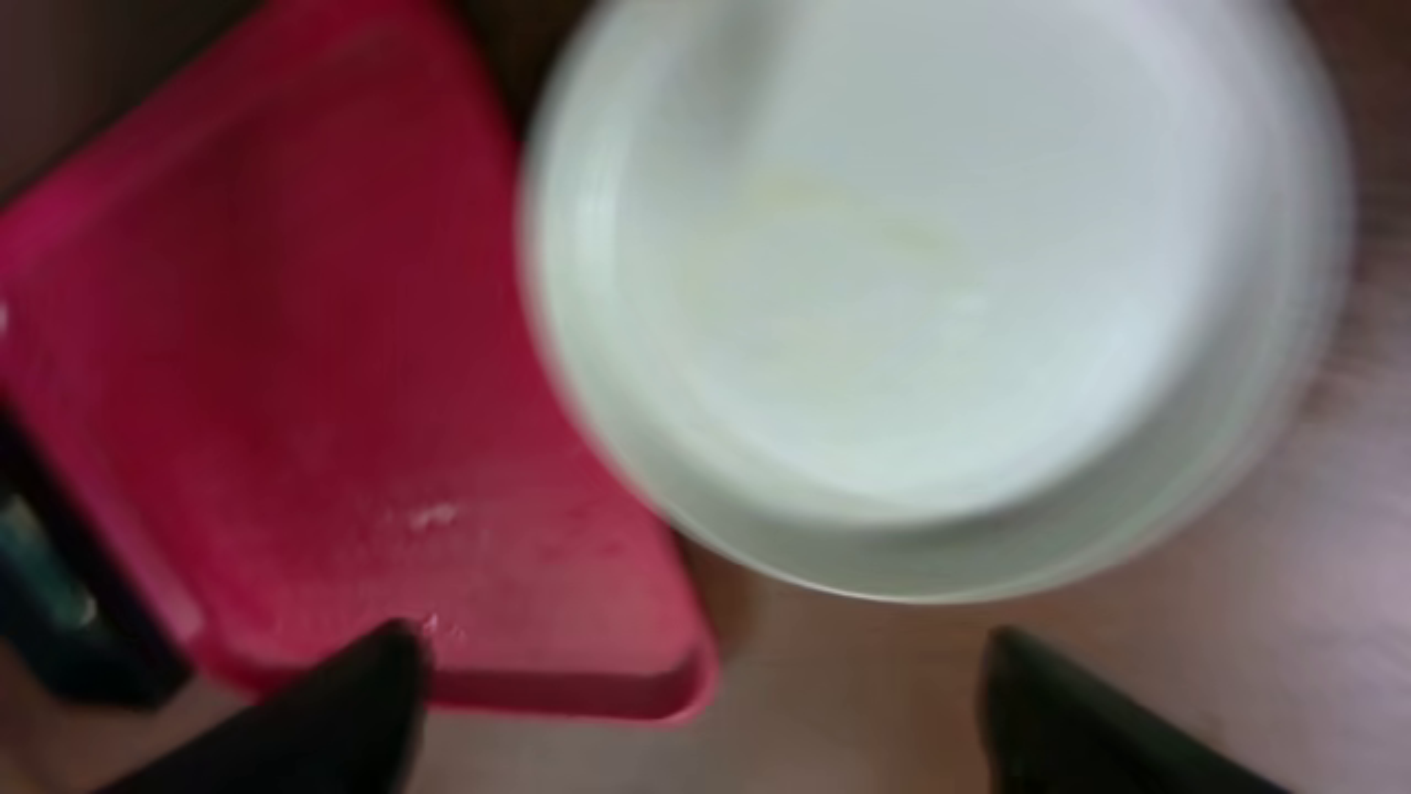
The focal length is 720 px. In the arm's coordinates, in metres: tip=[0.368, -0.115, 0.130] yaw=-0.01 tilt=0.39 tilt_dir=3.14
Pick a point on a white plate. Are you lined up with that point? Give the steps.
White plate: pixel (933, 230)
Where the gripper would land: (878, 333)
Error right in the image ~ 0.012 m
Error up in the image ~ 0.031 m
Image right, in the arm's axes = (cos(yaw), sin(yaw)) = (cos(-0.01), sin(-0.01)) = (1.000, -0.010)
Image up, in the arm's axes = (-sin(yaw), cos(yaw)) = (0.010, 1.000)
Move = error right * image right + error up * image up = 0.012 * (1.000, -0.010) + 0.031 * (0.010, 1.000) = (0.012, 0.031) m
Target = tip + move = (0.368, -0.115) + (0.012, 0.031) = (0.380, -0.084) m
Distance to move = sqrt(0.012**2 + 0.031**2) = 0.033 m
Lined up (within 0.02 m)? 0.033 >= 0.02, so no
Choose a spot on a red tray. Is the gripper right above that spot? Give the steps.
Red tray: pixel (272, 378)
Where the gripper would land: (878, 333)
Error right in the image ~ -0.279 m
Error up in the image ~ -0.064 m
Image right, in the arm's axes = (cos(yaw), sin(yaw)) = (cos(-0.01), sin(-0.01)) = (1.000, -0.010)
Image up, in the arm's axes = (-sin(yaw), cos(yaw)) = (0.010, 1.000)
Move = error right * image right + error up * image up = -0.279 * (1.000, -0.010) + (-0.064) * (0.010, 1.000) = (-0.280, -0.061) m
Target = tip + move = (0.368, -0.115) + (-0.280, -0.061) = (0.088, -0.176) m
Distance to move = sqrt((-0.280)**2 + (-0.061)**2) = 0.287 m
Lined up (within 0.02 m)? 0.287 >= 0.02, so no
